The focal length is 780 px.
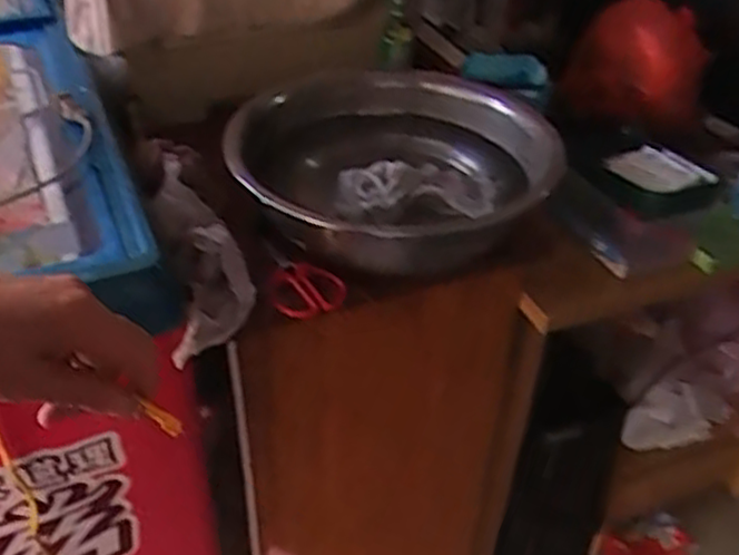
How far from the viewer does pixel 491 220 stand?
73.6 cm

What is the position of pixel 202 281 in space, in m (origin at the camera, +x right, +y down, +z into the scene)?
(-0.156, 0.004, 0.725)

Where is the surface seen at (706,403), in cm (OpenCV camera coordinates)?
(57.7, 21.7, 133.7)

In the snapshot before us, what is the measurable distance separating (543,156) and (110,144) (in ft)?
1.483

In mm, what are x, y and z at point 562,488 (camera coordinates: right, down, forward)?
(272, 298, 1100)

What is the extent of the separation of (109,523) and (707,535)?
3.985 ft

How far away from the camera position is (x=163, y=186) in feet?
2.502

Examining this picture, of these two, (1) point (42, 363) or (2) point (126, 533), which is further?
(2) point (126, 533)

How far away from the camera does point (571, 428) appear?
103.3 cm

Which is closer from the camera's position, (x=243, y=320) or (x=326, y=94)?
(x=243, y=320)

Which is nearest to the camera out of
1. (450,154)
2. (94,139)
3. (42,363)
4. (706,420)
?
(42,363)

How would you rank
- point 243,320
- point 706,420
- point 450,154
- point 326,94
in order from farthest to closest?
point 706,420
point 326,94
point 450,154
point 243,320

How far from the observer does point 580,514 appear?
43.62 inches

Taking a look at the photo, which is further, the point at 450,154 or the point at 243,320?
the point at 450,154

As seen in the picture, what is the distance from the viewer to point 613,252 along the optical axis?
901mm

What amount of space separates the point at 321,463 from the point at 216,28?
0.535 m

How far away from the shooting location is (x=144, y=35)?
0.899m

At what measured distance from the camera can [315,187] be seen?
32.25 inches

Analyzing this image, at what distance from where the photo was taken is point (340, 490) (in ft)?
3.026

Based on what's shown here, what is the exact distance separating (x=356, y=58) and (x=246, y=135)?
0.260 m

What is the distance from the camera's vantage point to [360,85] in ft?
3.223

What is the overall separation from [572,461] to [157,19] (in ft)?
2.544

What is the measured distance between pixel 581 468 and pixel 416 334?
408 millimetres
